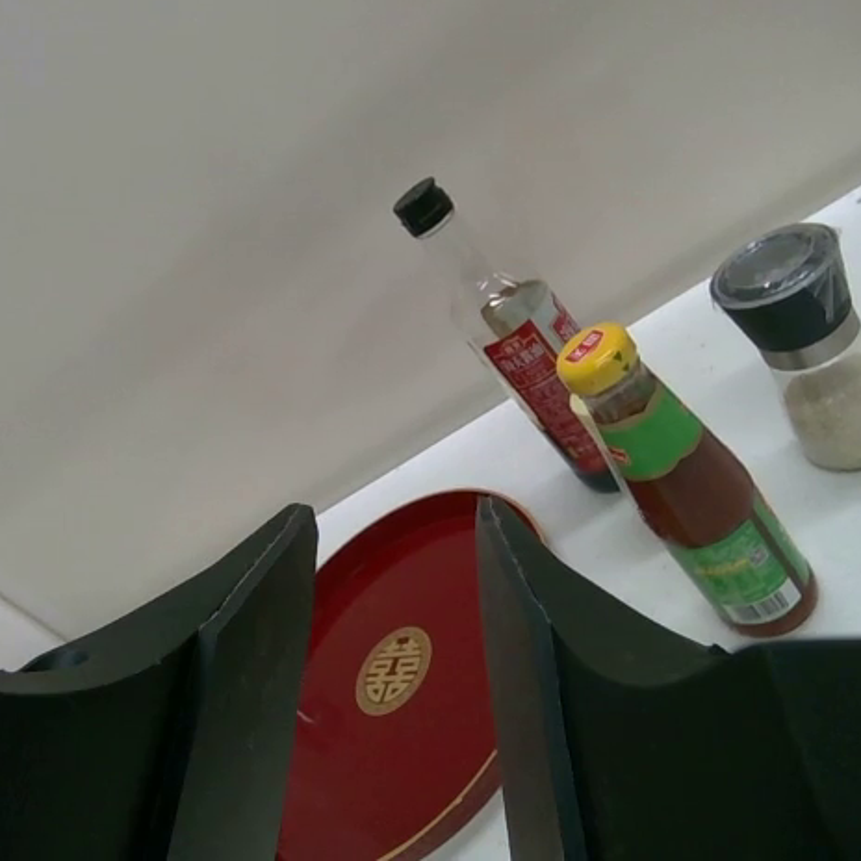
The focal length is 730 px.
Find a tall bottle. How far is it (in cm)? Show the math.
Location: (500, 325)
Edges: (487, 361), (559, 302)
Span in the image = √((559 - 487)² + (361 - 302)²) = 93 px
True span ≈ 5.7 cm
Depth = focal length × true span / span in the image = 730 × 5.7 / 93 = 44.7 cm
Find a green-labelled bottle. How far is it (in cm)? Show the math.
Location: (683, 479)
Edges: (641, 513), (727, 449)
Span in the image = √((727 - 641)² + (513 - 449)²) = 107 px
True span ≈ 4.8 cm
Depth = focal length × true span / span in the image = 730 × 4.8 / 107 = 32.7 cm
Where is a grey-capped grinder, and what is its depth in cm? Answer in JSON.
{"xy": [815, 351], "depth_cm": 36.5}
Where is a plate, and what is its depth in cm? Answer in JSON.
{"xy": [379, 759], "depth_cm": 48.0}
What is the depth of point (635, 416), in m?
0.305
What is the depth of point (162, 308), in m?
0.692
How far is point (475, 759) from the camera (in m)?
0.430
